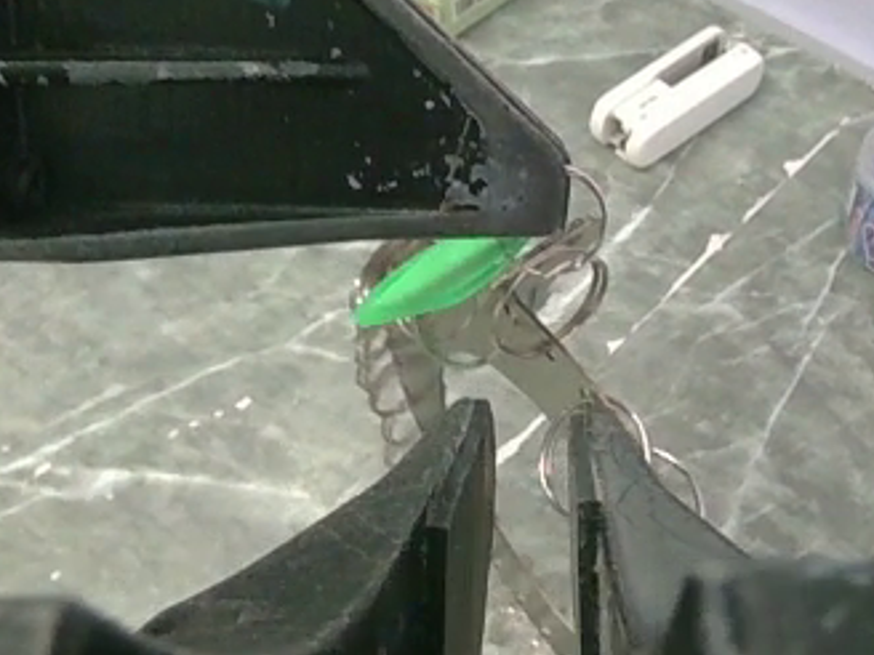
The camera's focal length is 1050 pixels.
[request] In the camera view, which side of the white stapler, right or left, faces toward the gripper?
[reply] left
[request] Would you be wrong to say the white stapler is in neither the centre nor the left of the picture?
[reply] no
